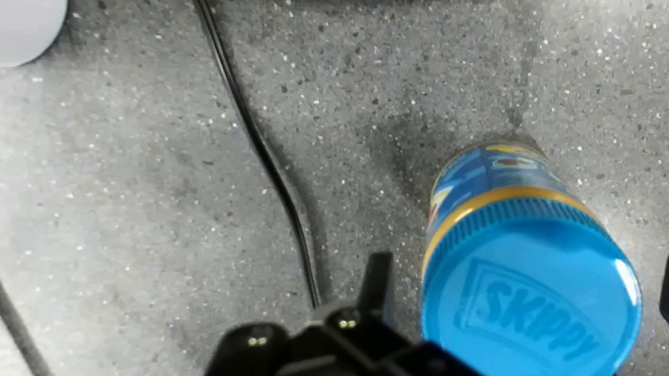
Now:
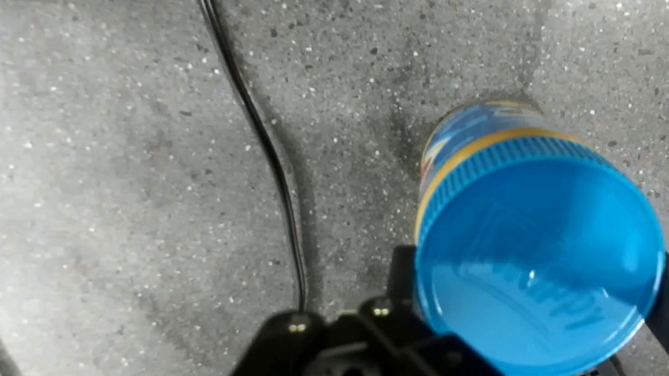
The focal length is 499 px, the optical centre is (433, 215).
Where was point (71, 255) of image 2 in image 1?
[109, 292]
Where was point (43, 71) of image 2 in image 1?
[82, 130]
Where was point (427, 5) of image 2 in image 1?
[422, 59]
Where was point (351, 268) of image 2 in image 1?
hidden
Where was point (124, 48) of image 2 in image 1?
[152, 108]
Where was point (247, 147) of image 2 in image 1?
[263, 191]
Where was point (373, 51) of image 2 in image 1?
[374, 101]
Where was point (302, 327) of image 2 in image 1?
on the gripper
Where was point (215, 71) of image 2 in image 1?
[233, 125]
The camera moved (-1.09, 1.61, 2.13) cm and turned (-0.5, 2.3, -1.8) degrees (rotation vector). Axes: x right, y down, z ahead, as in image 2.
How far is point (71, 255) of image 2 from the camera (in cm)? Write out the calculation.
Match in image 1: (109, 292)
Lens distortion: small
Corrected for the turn = (109, 292) rotated by (0.5, -2.3, 1.8) degrees = (78, 279)
Shift in y = 279 − 255 = 24 px
Pixels from centre = 279 − 215 = 64 px
Depth = (focal length × move down − pixels from centre × move ahead) / shift = (499 × 1.61 − 64 × 2.13) / 24 = (803.39 − 136.32) / 24 = 667.07 / 24 = 27.8 cm
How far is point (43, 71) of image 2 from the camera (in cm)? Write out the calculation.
Match in image 1: (82, 130)
Lens distortion: small
Corrected for the turn = (82, 130) rotated by (0.5, -2.3, 1.8) degrees = (54, 111)
Shift in y = 111 − 71 = 40 px
Pixels from centre = 111 − 215 = -104 px
Depth = (focal length × move down − pixels from centre × move ahead) / shift = (499 × 1.61 − (-104) × 2.13) / 40 = (803.39 − (-221.52)) / 40 = 1024.91 / 40 = 25.6 cm
